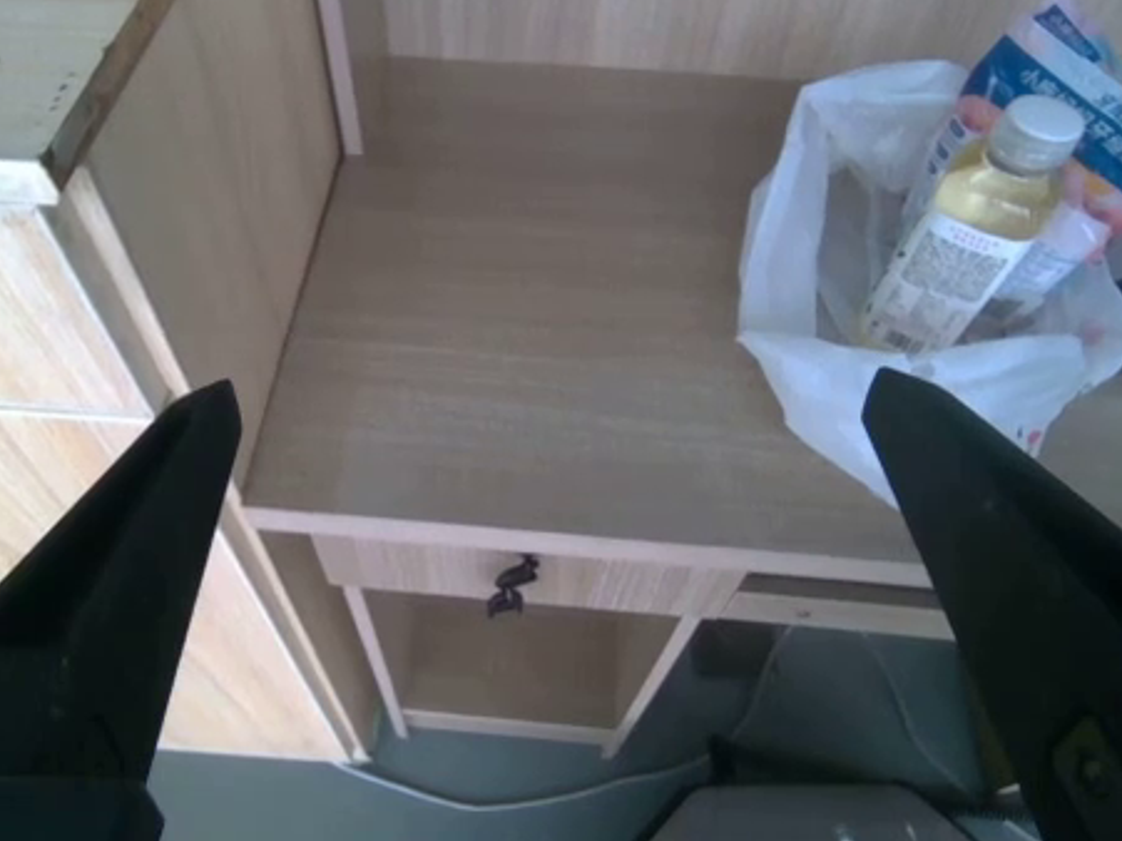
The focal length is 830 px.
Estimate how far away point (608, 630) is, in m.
1.092
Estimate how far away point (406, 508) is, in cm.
49.8
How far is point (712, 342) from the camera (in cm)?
57.5
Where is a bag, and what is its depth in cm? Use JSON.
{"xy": [867, 113], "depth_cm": 59.0}
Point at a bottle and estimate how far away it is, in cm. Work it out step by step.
Position in the image: (966, 240)
Edges: (934, 202), (1019, 259)
Apparent span = √((1019 − 934)² + (259 − 202)²) = 102 px
Real span ≈ 5.7 cm
Distance from the camera = focal length × real span ÷ apparent span = 830 × 5.7 ÷ 102 = 46.4 cm
